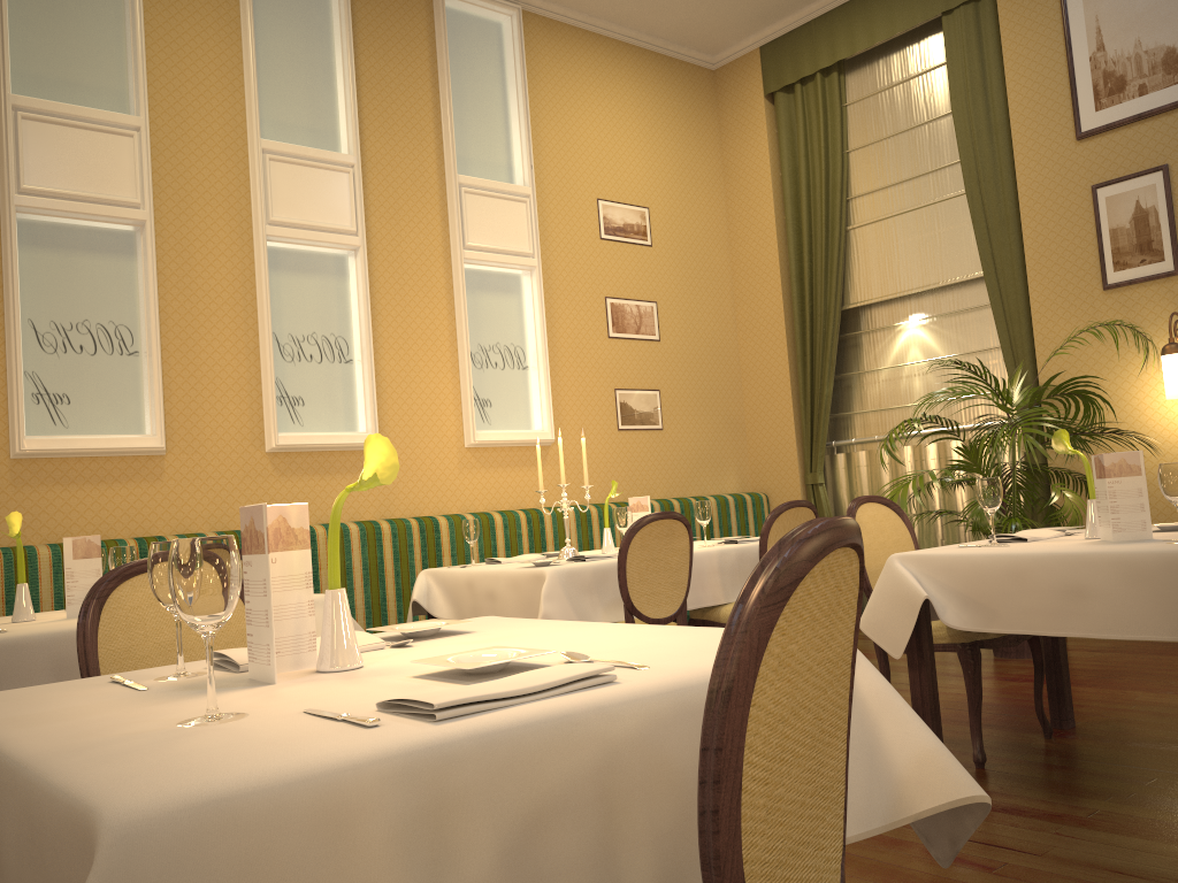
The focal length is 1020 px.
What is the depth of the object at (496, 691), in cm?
128.8
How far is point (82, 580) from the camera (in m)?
3.50
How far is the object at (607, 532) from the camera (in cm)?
527.3
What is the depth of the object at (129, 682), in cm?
165.5
